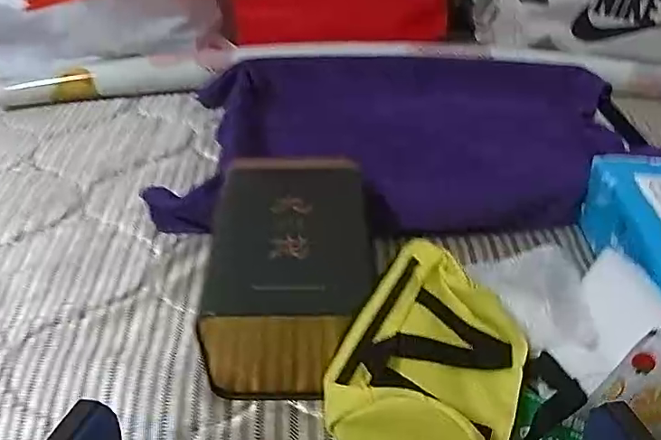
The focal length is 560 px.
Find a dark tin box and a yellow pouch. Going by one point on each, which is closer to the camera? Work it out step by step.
Dark tin box: pixel (282, 275), depth ≈ 24.0 cm
Yellow pouch: pixel (420, 373), depth ≈ 20.7 cm
Compare the depths: 20.7 < 24.0
Closer to the camera: yellow pouch
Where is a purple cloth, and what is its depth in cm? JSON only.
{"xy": [416, 142], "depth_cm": 43.9}
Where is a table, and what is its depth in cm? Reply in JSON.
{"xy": [19, 306], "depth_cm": 30.1}
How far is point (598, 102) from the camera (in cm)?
47.4
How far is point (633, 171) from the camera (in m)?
0.323
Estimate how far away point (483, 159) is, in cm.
41.8
